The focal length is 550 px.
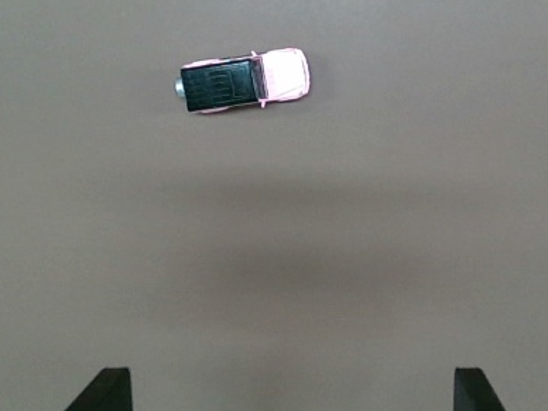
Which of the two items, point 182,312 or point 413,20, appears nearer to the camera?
point 413,20

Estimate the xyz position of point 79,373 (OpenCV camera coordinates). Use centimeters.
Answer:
(-22.8, 19.8, 68.6)

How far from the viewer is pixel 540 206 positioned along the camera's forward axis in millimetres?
579

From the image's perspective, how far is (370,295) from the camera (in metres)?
0.626

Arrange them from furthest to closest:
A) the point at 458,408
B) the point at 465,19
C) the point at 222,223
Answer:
1. the point at 222,223
2. the point at 465,19
3. the point at 458,408

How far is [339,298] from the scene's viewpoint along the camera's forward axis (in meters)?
0.630

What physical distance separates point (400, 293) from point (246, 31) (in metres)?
0.334

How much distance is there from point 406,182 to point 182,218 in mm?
249

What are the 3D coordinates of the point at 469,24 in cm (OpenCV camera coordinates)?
(20.1, -18.6, 53.6)

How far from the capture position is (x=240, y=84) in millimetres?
539

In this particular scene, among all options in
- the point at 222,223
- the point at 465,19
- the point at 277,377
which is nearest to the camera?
the point at 465,19

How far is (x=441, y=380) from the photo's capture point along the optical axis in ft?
2.120

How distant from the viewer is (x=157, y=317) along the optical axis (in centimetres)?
65.7

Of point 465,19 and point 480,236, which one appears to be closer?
point 465,19

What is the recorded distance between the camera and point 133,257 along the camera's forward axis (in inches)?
25.18

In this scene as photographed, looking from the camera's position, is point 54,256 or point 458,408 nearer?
point 458,408

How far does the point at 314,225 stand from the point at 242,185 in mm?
90

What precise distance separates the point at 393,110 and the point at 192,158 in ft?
0.729

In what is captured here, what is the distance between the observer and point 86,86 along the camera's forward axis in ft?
1.945

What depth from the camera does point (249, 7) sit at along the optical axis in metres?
0.555

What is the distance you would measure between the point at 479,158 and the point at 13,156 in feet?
1.660

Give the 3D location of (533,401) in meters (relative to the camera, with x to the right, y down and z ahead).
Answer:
(0.312, 0.237, 0.643)

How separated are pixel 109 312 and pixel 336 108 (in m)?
0.352
